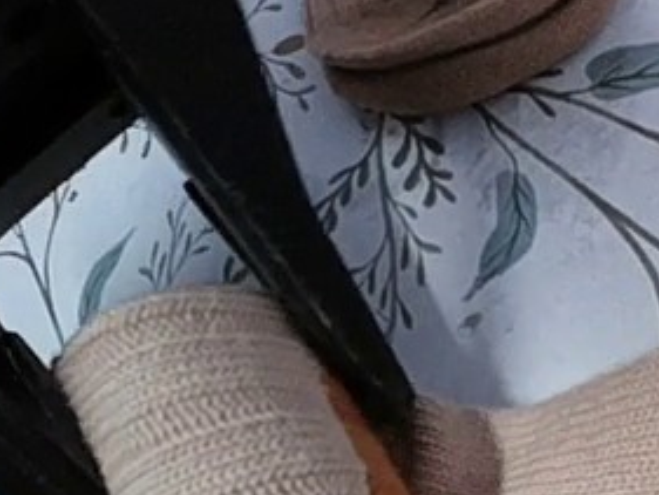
Question: From this vantage point, how far off is the spot at pixel x=158, y=395?
Answer: The depth is 93 millimetres.

Question: Tell me if the spot at pixel x=486, y=355 is nearer to the camera than 270 millimetres.
Answer: yes

Question: How much further away from here is the spot at pixel x=413, y=184 than the spot at pixel x=329, y=486?
Answer: Depth difference is 72 millimetres.

Question: Tell me the distance from the camera to the spot at pixel x=364, y=364.
Answer: About 107 millimetres.

Question: Is the spot at pixel x=341, y=95 less than 400 millimetres away from where the picture was taken?
Answer: yes

Question: In this picture, how far from the camera is the spot at pixel x=202, y=371?
Answer: Close to 95 millimetres.

